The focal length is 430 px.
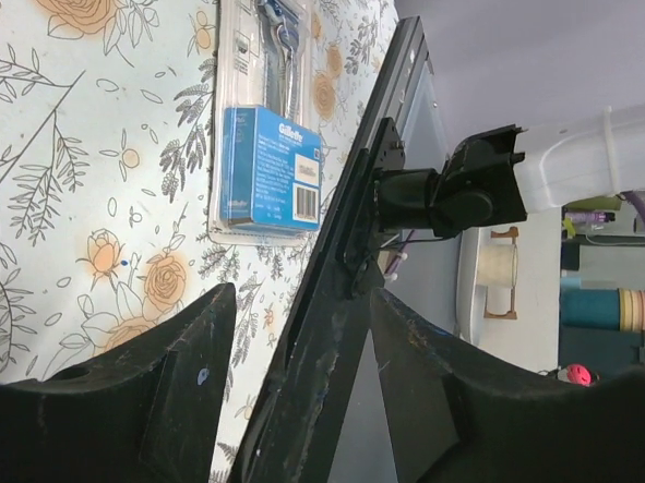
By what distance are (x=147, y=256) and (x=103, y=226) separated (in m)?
0.028

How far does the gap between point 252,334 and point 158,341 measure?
19.7 cm

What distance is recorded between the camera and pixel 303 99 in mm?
336

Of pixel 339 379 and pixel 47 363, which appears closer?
pixel 47 363

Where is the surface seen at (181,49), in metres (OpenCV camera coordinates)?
(-0.076, -0.103, 0.227)

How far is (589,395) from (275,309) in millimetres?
274

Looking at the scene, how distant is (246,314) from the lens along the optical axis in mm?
277

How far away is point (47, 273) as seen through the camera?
16.7 cm

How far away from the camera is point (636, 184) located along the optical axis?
0.327 metres

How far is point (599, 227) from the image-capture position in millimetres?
2738

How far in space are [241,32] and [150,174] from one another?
0.120m

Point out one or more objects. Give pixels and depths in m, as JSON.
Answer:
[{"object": "counter", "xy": [75, 142], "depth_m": 0.176}]

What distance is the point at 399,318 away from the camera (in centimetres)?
10.9

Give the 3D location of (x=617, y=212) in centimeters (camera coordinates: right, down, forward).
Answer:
(181.3, -18.1, 268.0)

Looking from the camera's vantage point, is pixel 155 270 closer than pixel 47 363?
No

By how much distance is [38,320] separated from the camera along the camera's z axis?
6.46 inches

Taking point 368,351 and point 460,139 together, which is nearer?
point 368,351

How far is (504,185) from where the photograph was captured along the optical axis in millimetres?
367
